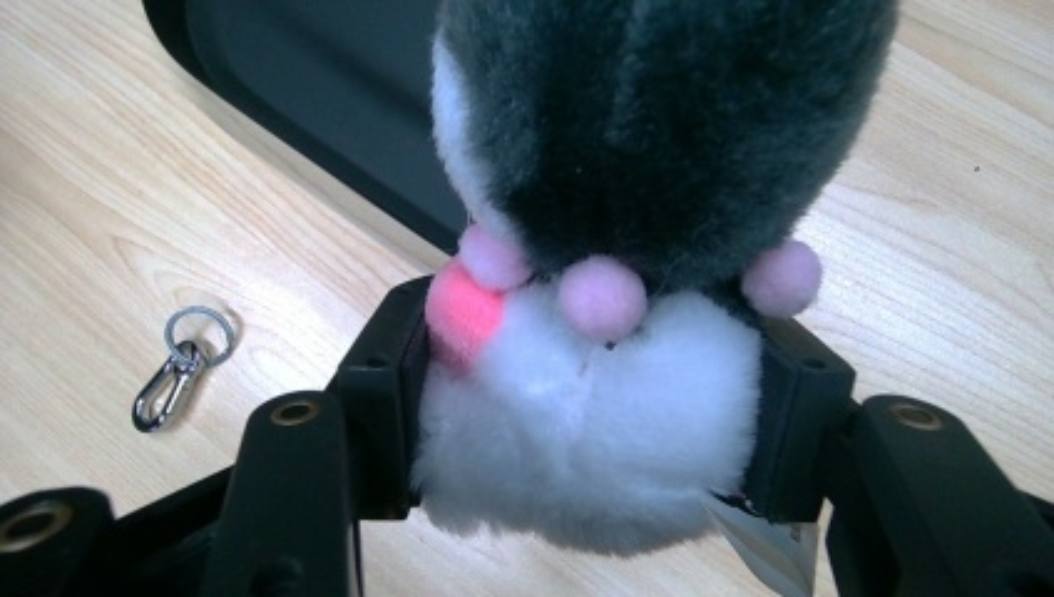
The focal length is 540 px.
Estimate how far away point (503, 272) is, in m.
0.09
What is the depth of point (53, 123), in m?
0.29
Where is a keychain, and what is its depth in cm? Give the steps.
Location: (187, 361)
Endpoints: (132, 410), (219, 315)
Size in pixels = √((219 - 132)² + (410 - 315)²) = 129 px
Physical size ≈ 6.0 cm
Distance from the camera = focal length × physical size / size in pixels = 540 × 6.0 / 129 = 25.1 cm
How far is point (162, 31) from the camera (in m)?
0.26
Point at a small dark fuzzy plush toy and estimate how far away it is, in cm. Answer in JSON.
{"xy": [650, 120], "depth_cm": 6.3}
